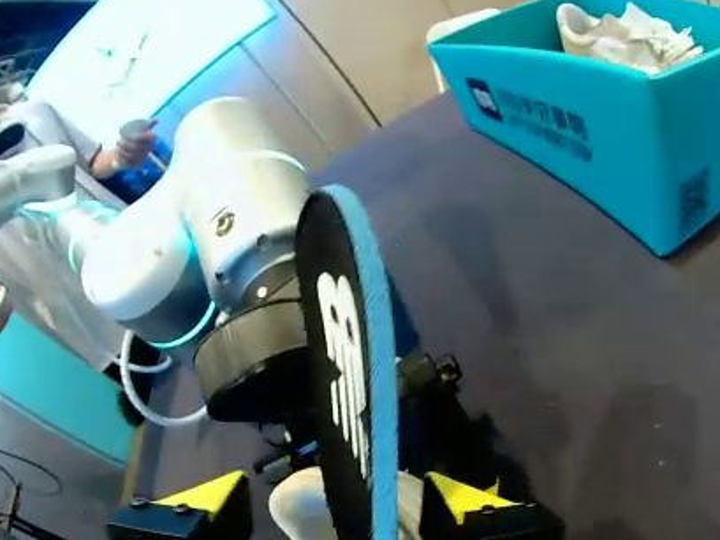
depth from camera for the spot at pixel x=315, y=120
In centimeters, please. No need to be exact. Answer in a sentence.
The camera is separated from the spot at pixel x=315, y=120 by 175 centimeters.

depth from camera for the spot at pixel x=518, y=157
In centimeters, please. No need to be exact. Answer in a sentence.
The camera is separated from the spot at pixel x=518, y=157 by 40 centimeters.

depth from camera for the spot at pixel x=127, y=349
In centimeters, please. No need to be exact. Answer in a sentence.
The camera is separated from the spot at pixel x=127, y=349 by 34 centimeters.

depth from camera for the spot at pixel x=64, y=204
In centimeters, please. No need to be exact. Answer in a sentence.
The camera is separated from the spot at pixel x=64, y=204 by 43 centimeters.

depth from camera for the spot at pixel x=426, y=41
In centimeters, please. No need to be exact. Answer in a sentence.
The camera is separated from the spot at pixel x=426, y=41 by 156 centimeters.

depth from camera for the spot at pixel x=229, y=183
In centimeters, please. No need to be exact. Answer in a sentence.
The camera is separated from the spot at pixel x=229, y=183 by 23 centimeters.

